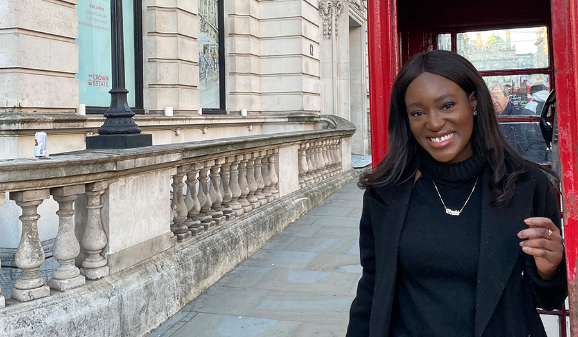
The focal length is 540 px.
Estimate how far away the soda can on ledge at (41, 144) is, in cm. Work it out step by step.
Edges: (40, 131), (40, 157)
Real span ≈ 17.7 cm
Apparent span = 157 − 131 = 26 px
Depth = focal length × real span ÷ apparent span = 540 × 17.7 ÷ 26 = 367.6 cm
